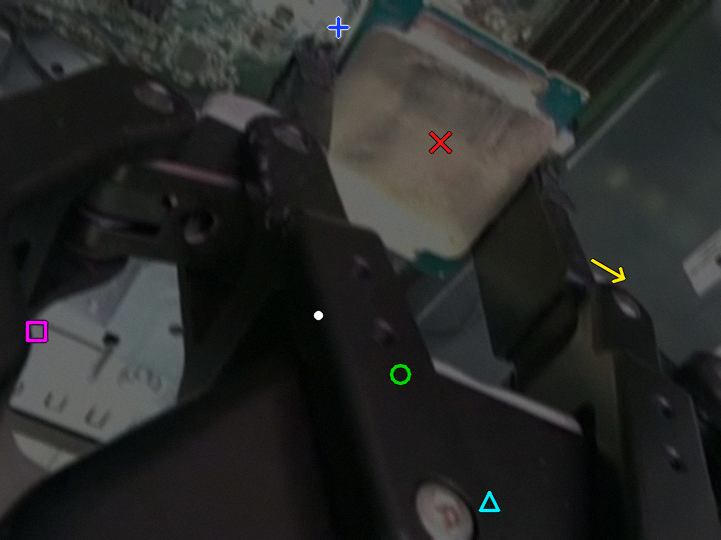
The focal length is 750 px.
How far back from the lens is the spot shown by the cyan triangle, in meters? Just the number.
0.067
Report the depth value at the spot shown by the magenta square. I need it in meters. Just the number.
0.307
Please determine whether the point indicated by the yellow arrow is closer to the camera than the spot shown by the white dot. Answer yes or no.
No.
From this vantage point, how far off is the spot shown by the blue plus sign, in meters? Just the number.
0.301
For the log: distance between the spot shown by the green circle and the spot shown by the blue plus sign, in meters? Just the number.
0.252
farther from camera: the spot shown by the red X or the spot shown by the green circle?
spot shown by the red X
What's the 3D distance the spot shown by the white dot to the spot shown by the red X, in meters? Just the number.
0.072
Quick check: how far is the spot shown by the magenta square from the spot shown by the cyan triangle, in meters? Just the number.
0.278
